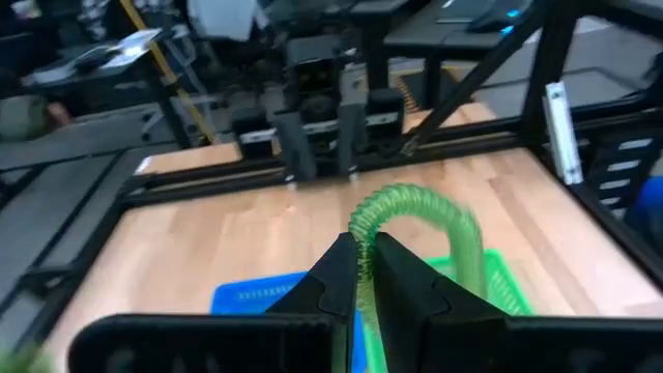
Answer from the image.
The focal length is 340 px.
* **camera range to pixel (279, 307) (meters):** 0.06
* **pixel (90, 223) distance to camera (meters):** 1.93
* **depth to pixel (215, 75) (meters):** 2.98
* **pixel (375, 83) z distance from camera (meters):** 1.13
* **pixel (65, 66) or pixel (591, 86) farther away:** pixel (591, 86)
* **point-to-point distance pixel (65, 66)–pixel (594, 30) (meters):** 3.83
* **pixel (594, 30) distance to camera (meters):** 2.88
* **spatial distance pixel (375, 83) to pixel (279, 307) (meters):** 1.14
